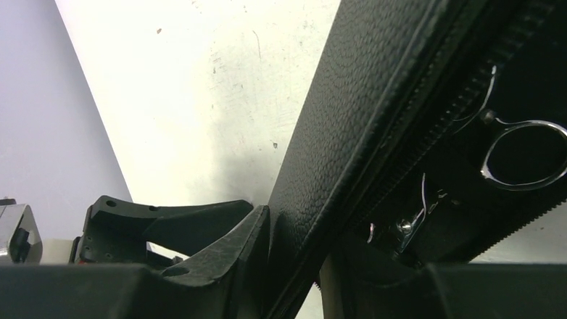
Q1. Work out how far left or right the scissors at column 528, row 154 is from the claw. I need it in centimeters. Use a full sentence.
A1. Lining my fingers up with the scissors at column 528, row 154 takes a sideways move of 8.7 cm to the right.

Q2. In this picture, how far from the camera is the scissors at column 528, row 154? I need it in centimeters. Use a full sentence.
A2. The scissors at column 528, row 154 is at a depth of 11.4 cm.

